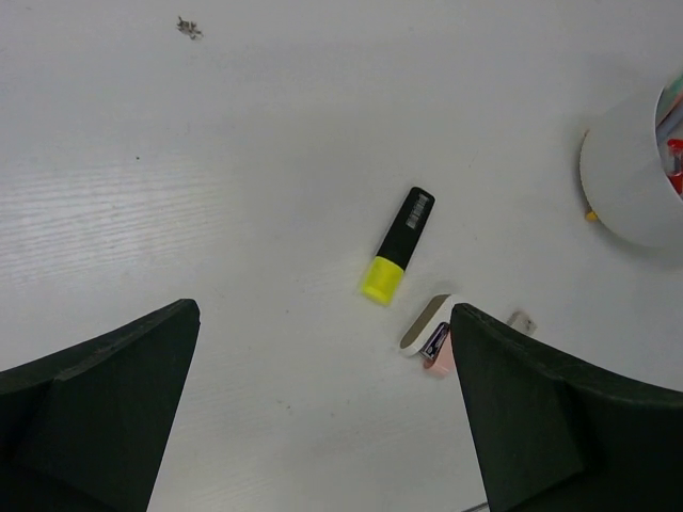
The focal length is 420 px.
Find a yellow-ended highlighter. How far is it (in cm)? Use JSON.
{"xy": [392, 258], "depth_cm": 33.9}
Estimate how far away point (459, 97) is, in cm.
39.3
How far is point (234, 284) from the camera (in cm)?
32.1
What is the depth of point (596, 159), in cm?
37.9
